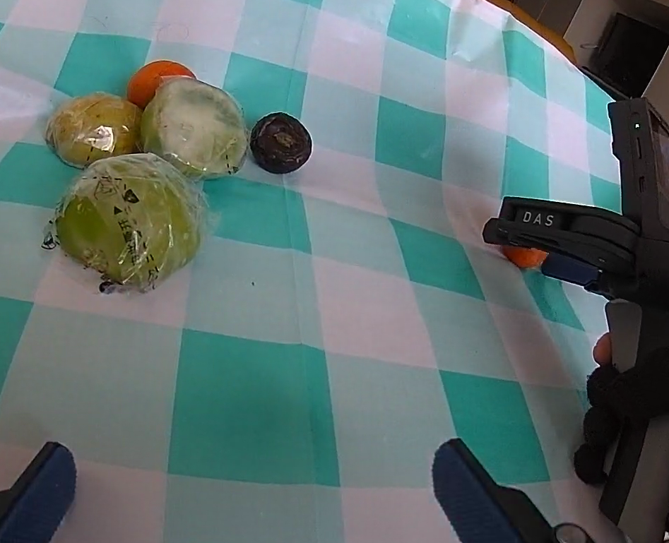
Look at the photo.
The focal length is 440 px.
Verify: the spot at pixel <9, 372> has smaller depth from the camera than the spot at pixel <516, 123>. Reply YES or NO.
=> YES
camera to the spot at pixel <253, 153> distance pls
No need to be exact. Answer in a sentence.
=> From the lens, the spot at pixel <253, 153> is about 25 cm away.
So which is further, the spot at pixel <520, 483> or the spot at pixel <582, 100>? Answer in a sentence.
=> In this photo, of the spot at pixel <520, 483> and the spot at pixel <582, 100>, the more distant one is the spot at pixel <582, 100>.
Which is the far one, the spot at pixel <222, 61> or the spot at pixel <542, 39>? Answer in a sentence.
=> Between the spot at pixel <222, 61> and the spot at pixel <542, 39>, the one lying at greater depth is the spot at pixel <542, 39>.
Using depth, how far is the spot at pixel <222, 61> from the spot at pixel <9, 372>? No need to be exact. Answer in a sentence.
=> The actual distance between the spot at pixel <222, 61> and the spot at pixel <9, 372> is close to 24 cm.
how far is the spot at pixel <582, 100> from the spot at pixel <253, 153> in real life
No need to be exact. Answer in a sentence.
=> Measured point to point, the spot at pixel <253, 153> and the spot at pixel <582, 100> are 34 cm apart.
